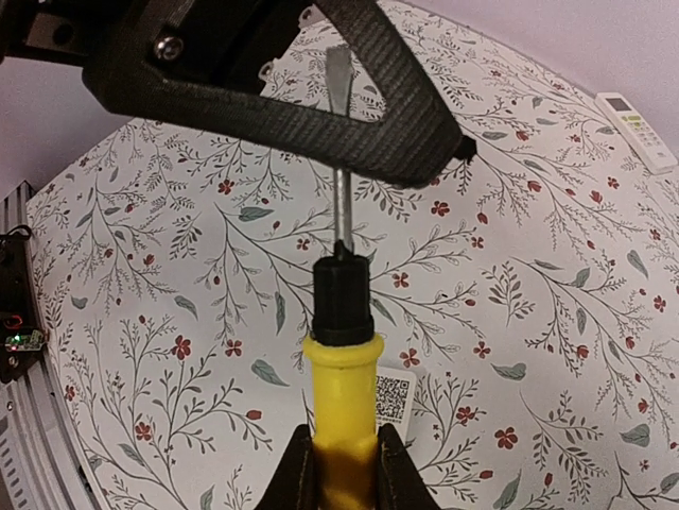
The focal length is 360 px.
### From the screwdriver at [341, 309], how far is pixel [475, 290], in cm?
22.2 cm

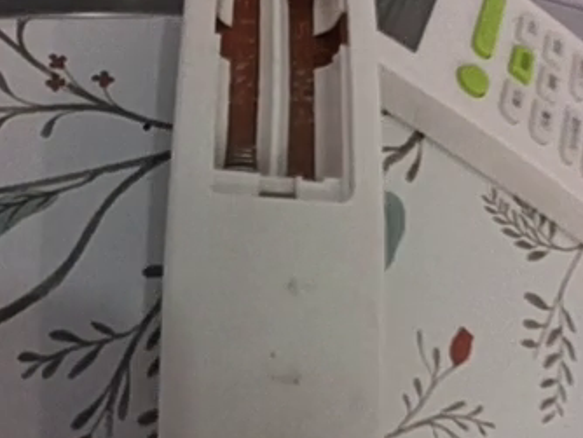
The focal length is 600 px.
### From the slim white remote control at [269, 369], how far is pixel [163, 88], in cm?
6.9 cm

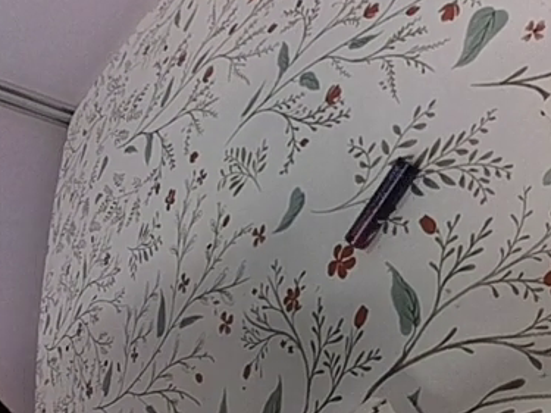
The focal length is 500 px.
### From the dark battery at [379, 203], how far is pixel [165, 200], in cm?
22.5 cm

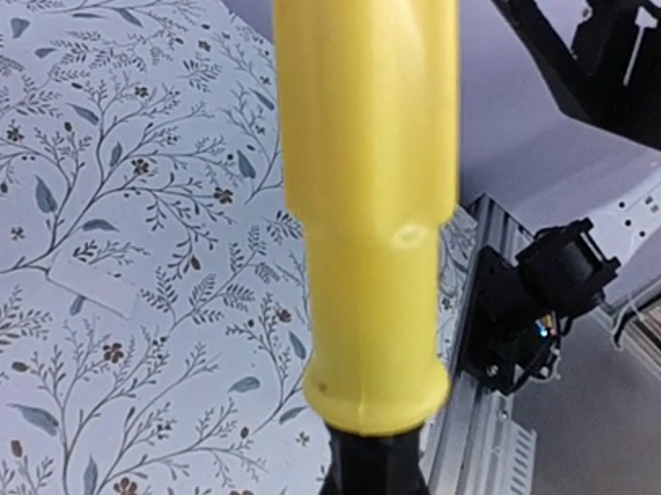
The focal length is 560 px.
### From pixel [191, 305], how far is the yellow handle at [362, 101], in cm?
35.9 cm

